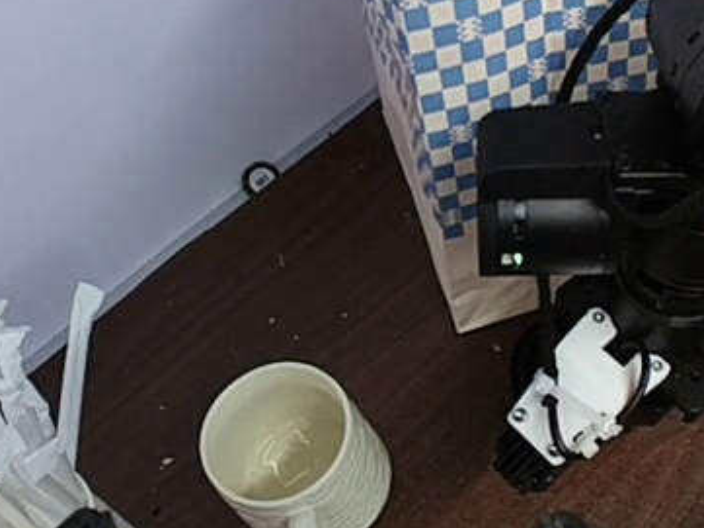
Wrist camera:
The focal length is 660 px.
the spot at pixel (x=685, y=402) distance from viewpoint: 28.7 centimetres
spatial distance the spot at pixel (x=580, y=106) to the spot at pixel (x=578, y=180): 3.6 centimetres
the spot at pixel (x=578, y=180) camera depth: 23.4 centimetres
